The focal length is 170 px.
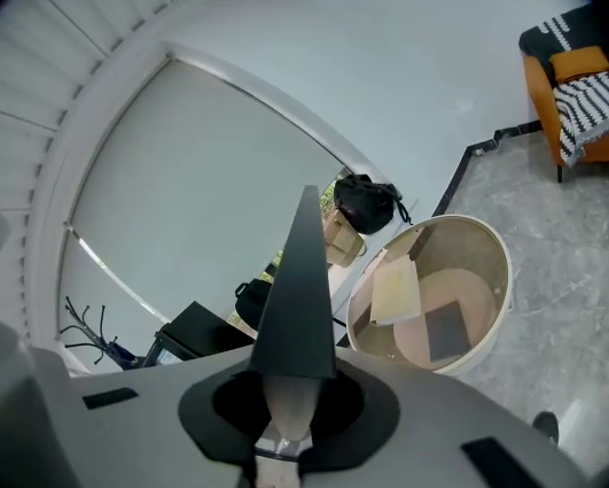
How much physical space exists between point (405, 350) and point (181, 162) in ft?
5.691

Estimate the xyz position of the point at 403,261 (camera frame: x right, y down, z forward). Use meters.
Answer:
(0.361, 0.059, 0.592)

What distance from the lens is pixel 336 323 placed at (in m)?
1.099

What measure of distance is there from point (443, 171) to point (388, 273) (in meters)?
1.180

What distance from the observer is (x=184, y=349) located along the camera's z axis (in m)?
0.563

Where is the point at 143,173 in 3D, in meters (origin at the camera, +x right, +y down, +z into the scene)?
(-1.210, -0.557, 0.984)

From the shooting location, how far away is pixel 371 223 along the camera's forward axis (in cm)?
104.2

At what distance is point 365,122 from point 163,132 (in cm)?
146.9

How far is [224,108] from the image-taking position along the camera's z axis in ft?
3.470

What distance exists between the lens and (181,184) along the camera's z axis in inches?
41.36

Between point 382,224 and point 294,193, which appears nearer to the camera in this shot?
point 382,224

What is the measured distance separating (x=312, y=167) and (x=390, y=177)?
536 mm

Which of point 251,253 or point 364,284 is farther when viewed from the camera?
point 251,253

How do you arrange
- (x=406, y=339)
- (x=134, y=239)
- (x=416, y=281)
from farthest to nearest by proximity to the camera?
(x=134, y=239), (x=406, y=339), (x=416, y=281)

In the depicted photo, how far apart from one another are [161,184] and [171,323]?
3.286 feet

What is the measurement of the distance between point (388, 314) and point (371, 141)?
1031 millimetres

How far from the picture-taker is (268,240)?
3.891 feet

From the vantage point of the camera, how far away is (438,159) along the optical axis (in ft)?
3.702

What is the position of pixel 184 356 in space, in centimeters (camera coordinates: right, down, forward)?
(-50.1, 46.7, 54.8)

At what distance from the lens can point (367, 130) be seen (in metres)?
1.003

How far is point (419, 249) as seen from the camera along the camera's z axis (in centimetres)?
72.4

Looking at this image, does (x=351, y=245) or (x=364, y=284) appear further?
(x=351, y=245)

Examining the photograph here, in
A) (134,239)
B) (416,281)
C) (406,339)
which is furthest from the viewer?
(134,239)
